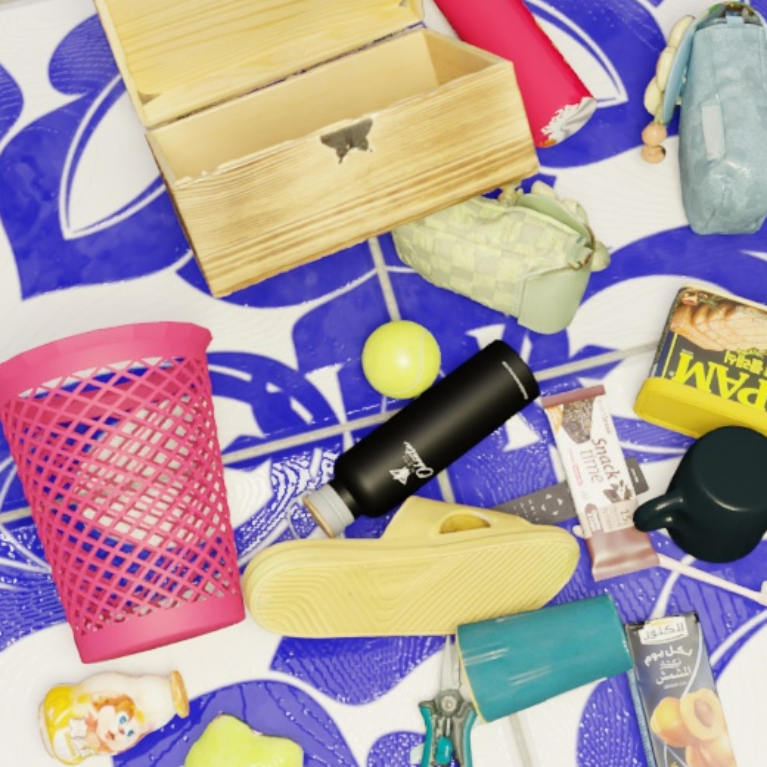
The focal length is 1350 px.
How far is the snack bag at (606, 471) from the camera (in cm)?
110.3
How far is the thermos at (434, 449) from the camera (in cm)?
110.6
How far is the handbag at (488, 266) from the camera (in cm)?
114.7
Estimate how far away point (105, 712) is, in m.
1.004
